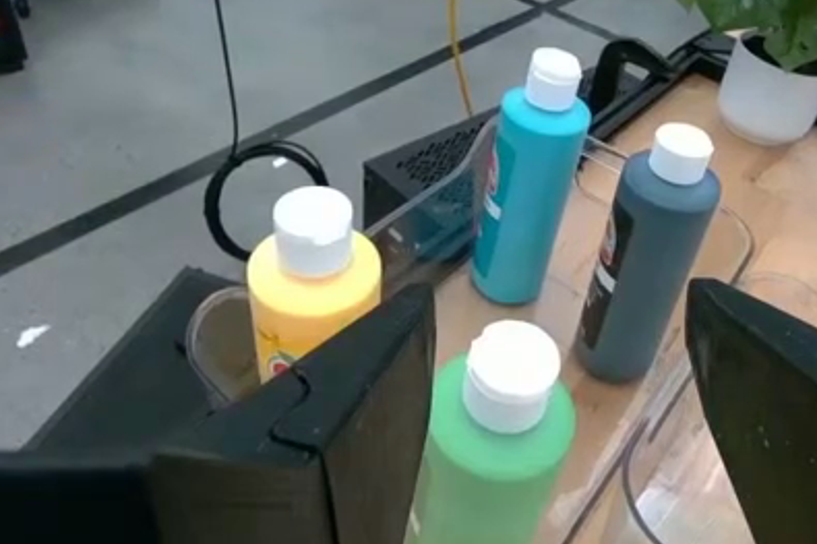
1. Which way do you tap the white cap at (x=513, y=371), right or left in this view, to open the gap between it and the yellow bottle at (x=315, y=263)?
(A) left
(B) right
B
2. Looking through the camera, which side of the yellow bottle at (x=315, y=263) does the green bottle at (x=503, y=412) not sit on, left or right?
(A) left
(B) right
A
